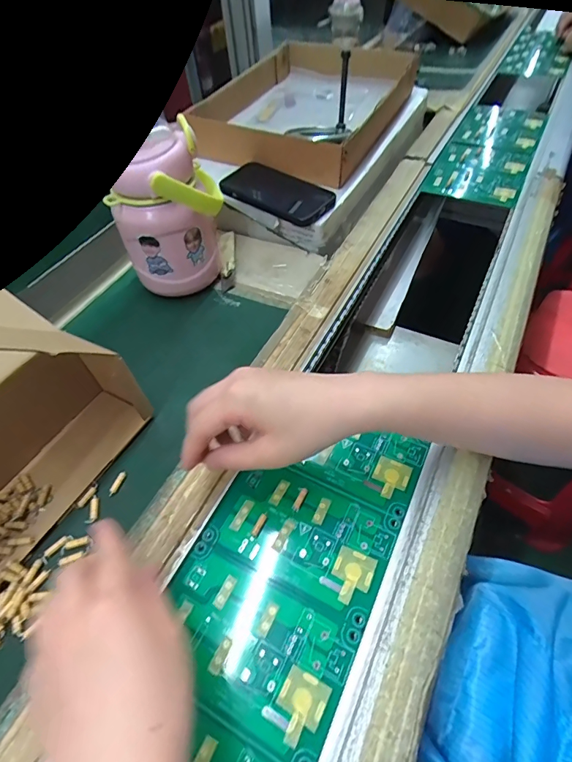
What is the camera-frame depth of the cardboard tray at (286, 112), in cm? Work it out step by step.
Opposite edges: (184, 114), (397, 114)
True span parallel to the image plane ≈ 33.1 cm
Span in pixels = 397 - 184 = 213 px
Focal length ≈ 420 px
Depth = focal length · true span / span in pixels = 420 · 33.1 / 213 = 65.3 cm
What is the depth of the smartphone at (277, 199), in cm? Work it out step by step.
Opposite edges: (228, 175), (327, 213)
True span parallel to the image plane ≈ 13.7 cm
Span in pixels = √((327 - 228)² + (213 - 175)²) = 106 px
Depth = focal length · true span / span in pixels = 420 · 13.7 / 106 = 54.3 cm
